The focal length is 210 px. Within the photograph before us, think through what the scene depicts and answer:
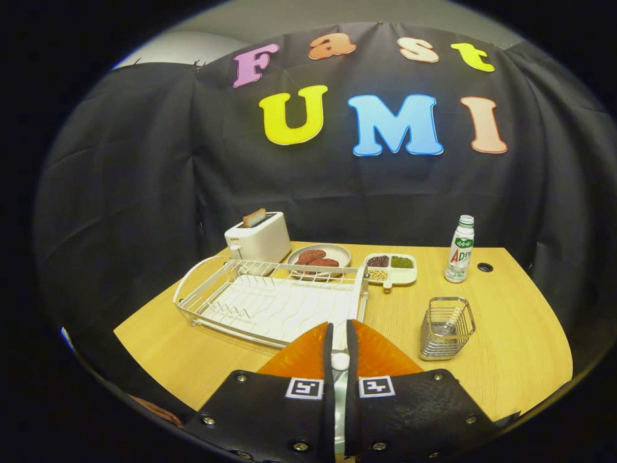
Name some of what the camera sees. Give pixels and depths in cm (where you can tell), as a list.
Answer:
- small metal wire basket [446,326]
- white toaster [258,238]: 58.6 cm
- white wire dish rack [272,302]
- orange plate [378,355]
- plastic bottle [460,251]: 39.7 cm
- spoon [340,361]

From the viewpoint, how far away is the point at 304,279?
0.554 meters

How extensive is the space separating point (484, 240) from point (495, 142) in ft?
1.555

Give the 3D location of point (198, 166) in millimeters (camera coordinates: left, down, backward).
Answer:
(596, -395, -964)

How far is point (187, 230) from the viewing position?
99.0 centimetres

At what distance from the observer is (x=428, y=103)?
1.830ft

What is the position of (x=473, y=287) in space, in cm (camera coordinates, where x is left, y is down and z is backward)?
(-40.7, 16.1, -38.8)

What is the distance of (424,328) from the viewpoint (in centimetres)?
26.4

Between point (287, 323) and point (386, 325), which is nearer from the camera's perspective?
point (386, 325)

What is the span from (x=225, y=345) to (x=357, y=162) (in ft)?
2.543

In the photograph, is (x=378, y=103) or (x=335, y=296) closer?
(x=335, y=296)

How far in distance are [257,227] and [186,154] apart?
0.759 metres

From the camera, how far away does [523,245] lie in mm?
544

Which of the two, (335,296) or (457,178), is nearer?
(335,296)

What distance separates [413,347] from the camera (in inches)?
10.84

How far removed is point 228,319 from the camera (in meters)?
0.423

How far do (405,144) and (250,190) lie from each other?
2.242 feet

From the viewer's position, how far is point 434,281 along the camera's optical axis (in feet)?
1.509
